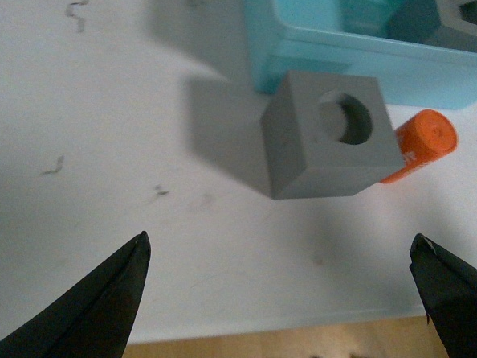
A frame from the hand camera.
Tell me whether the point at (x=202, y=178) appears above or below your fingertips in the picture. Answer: Above
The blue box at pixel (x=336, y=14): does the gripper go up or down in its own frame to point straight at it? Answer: Up
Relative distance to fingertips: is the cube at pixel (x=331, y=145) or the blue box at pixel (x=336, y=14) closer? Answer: The cube
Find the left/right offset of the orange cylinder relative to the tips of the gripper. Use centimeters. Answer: Right: 14.8 centimeters
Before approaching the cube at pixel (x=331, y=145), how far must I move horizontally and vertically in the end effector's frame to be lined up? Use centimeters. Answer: Right: 5.7 centimeters, down: 3.6 centimeters
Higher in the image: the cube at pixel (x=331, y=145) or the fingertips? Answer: The cube at pixel (x=331, y=145)
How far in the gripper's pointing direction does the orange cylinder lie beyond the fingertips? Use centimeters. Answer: 17.2 centimeters
